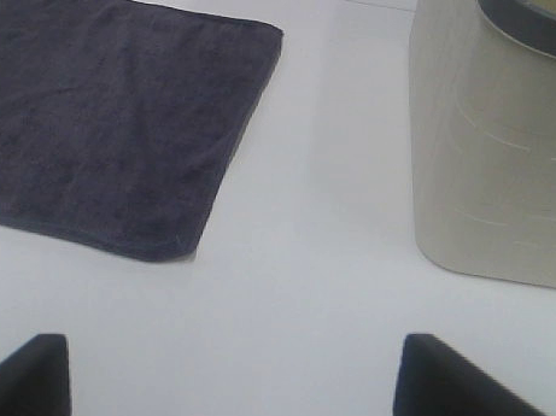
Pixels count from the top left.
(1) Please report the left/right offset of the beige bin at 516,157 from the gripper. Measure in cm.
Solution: right 16.4 cm
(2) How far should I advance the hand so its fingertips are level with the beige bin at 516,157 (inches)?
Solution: roughly 9.0 in
